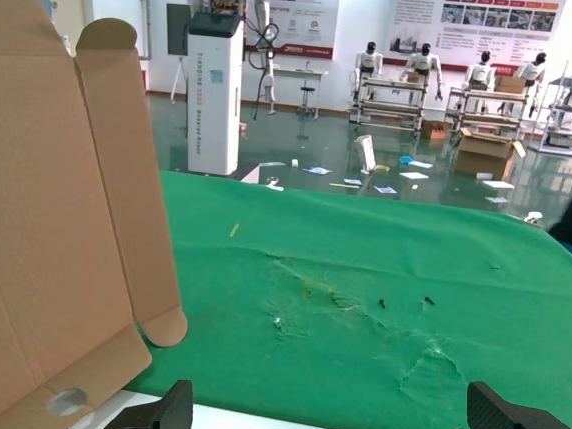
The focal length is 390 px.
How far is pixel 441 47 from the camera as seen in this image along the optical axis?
6.133 meters

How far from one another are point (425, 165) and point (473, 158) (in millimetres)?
511

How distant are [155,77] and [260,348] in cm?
719.6

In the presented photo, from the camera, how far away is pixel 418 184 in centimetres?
373.3

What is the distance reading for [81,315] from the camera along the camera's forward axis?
12.32 inches

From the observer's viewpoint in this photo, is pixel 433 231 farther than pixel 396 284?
Yes

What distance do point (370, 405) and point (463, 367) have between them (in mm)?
109

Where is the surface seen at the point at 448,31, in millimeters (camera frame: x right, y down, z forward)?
(2530, -2847, 6051)

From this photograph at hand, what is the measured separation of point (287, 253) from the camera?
55.4 centimetres

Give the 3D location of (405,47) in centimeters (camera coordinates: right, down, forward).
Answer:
(190.5, -265.7, 622.4)

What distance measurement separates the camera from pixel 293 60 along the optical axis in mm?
6574

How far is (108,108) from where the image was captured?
0.306m

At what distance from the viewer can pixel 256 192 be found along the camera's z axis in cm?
79.3

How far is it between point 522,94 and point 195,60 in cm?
561.1

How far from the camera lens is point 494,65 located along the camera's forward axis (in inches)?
239.64

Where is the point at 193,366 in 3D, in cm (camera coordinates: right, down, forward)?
(-8.1, 13.4, 34.2)

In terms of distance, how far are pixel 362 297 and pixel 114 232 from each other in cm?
27.9

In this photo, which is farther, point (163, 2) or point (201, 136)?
point (163, 2)

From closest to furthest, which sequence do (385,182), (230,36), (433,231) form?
(433,231) → (230,36) → (385,182)

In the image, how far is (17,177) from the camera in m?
0.261

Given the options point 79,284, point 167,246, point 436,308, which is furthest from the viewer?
point 436,308

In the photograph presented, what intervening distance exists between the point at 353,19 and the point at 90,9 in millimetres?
4009

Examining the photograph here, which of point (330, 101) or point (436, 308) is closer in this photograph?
point (436, 308)
